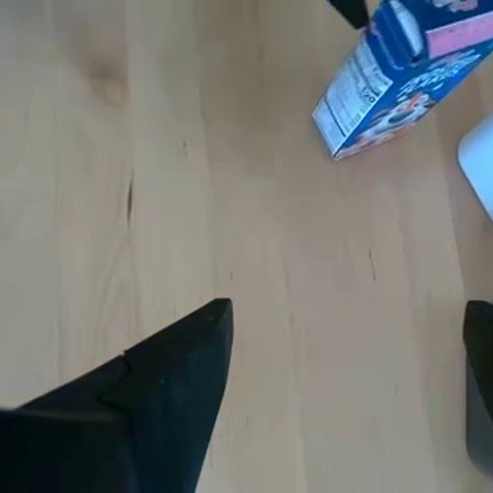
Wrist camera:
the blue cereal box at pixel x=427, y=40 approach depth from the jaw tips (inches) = 6
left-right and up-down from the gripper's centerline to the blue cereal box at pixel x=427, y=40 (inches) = 2 right and 3 up
